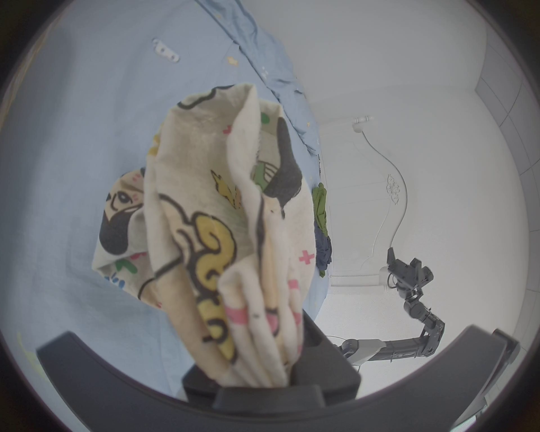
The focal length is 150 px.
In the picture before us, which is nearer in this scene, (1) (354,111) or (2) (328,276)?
(2) (328,276)

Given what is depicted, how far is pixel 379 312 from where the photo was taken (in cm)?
76.3

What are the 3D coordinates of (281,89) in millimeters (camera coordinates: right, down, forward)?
(44, -466, 432)

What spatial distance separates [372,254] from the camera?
34.91 inches

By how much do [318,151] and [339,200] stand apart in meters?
0.420

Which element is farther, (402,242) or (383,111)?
(383,111)

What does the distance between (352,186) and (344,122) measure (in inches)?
25.84

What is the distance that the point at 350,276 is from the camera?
93.8cm

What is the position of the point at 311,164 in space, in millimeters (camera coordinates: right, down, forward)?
(253, -318, 842)

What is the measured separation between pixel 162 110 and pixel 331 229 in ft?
3.735

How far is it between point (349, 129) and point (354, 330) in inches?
65.18

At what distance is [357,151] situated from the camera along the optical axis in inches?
41.08

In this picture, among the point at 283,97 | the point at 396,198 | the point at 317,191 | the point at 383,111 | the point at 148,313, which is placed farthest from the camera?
the point at 383,111

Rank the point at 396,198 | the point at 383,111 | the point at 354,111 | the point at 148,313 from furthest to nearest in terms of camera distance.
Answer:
1. the point at 354,111
2. the point at 383,111
3. the point at 396,198
4. the point at 148,313

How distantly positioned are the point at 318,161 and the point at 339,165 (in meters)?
0.182

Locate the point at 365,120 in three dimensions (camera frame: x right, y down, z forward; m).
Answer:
(0.880, -0.880, 1.047)

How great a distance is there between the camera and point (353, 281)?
92.0 cm

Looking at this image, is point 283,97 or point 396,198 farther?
point 396,198

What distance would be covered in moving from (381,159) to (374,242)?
2.129 ft

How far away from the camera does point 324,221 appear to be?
2.488ft

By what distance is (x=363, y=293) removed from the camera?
0.855 meters

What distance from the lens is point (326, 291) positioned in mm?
885

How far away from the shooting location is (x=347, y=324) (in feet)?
2.786
